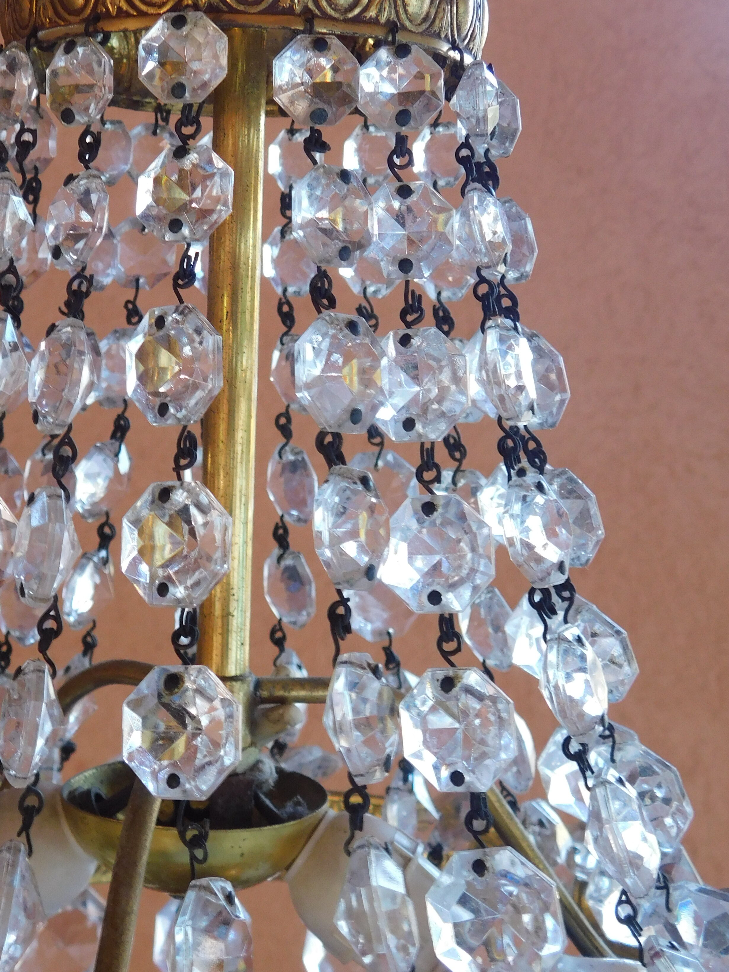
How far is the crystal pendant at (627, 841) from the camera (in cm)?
23.8
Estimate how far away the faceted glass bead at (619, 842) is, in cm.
23.8
